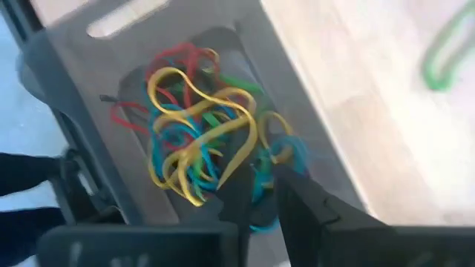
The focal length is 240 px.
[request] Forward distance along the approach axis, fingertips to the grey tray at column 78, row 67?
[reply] 0.119 m
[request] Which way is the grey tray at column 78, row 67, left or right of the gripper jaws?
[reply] left
